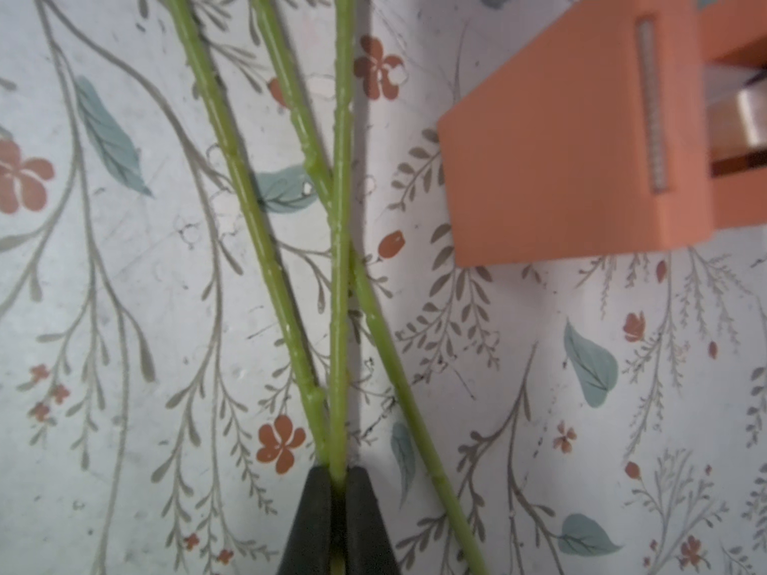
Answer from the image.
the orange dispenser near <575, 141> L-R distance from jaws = 4.4 cm right
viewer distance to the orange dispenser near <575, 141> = 6.4 cm
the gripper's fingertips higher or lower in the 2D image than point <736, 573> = higher
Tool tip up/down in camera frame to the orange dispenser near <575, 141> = up
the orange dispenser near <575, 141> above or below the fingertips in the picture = above
